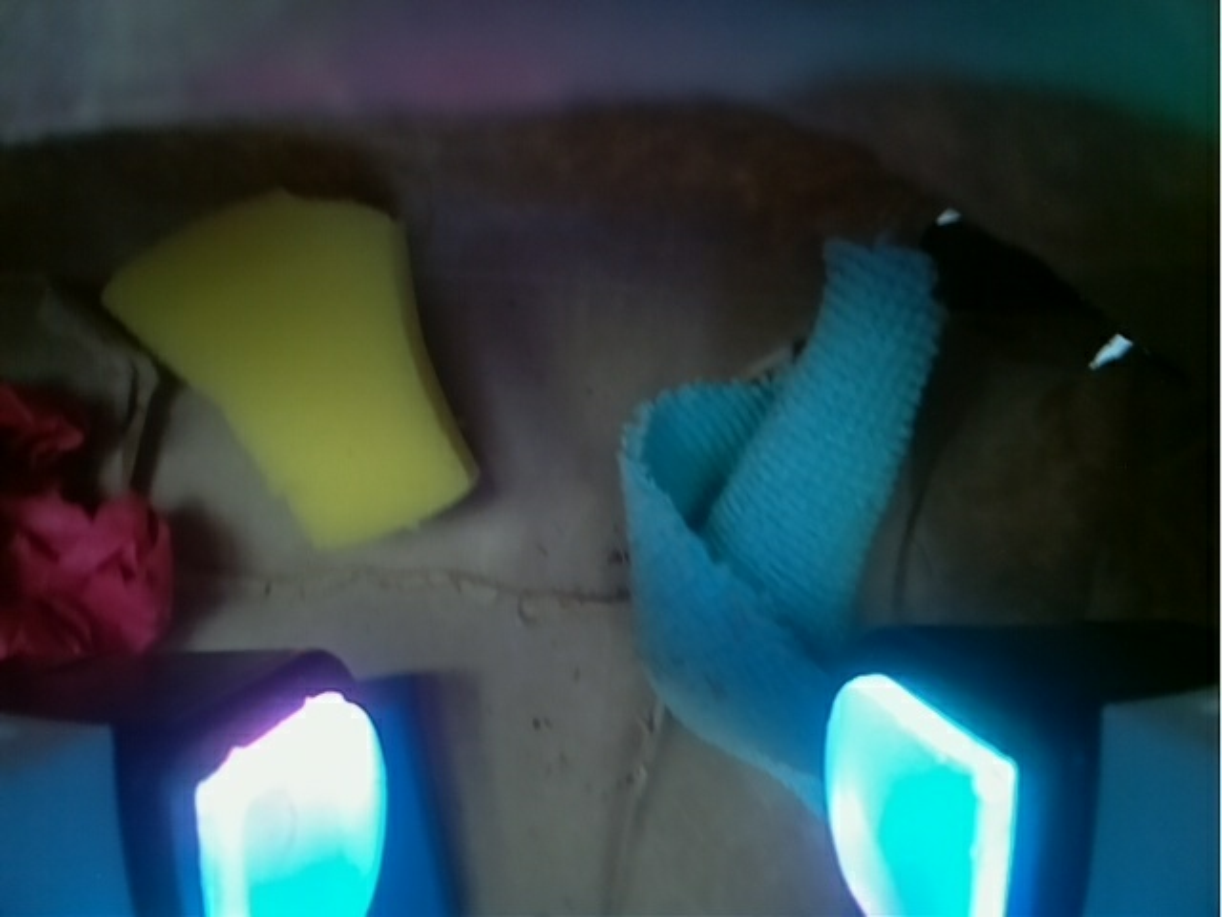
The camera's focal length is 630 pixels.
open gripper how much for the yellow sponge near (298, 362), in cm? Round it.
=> 4
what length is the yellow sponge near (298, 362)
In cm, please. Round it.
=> 6
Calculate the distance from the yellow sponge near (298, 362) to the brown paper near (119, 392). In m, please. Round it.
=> 0.04
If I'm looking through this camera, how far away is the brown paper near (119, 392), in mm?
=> 108
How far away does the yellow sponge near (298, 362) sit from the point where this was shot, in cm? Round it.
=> 9
